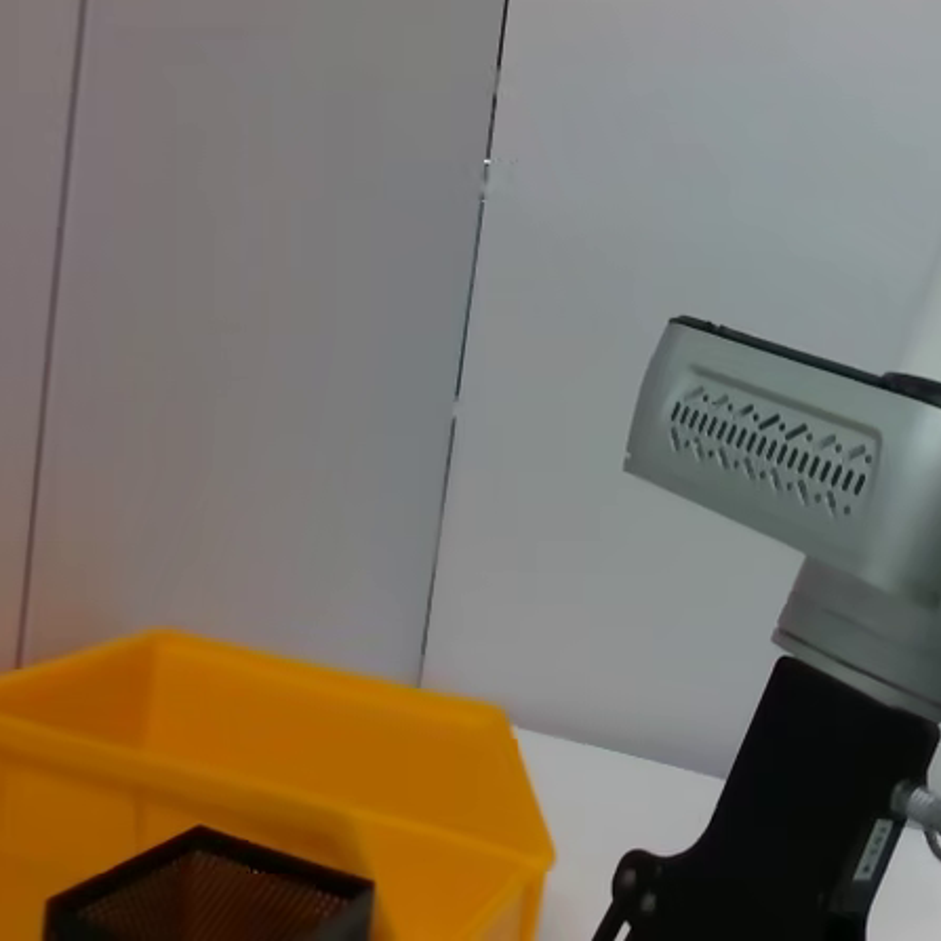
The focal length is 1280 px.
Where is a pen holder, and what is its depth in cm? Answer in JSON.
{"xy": [211, 889], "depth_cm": 44.2}
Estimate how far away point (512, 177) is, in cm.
92.8
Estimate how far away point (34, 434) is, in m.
0.549
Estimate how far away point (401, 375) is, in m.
0.861
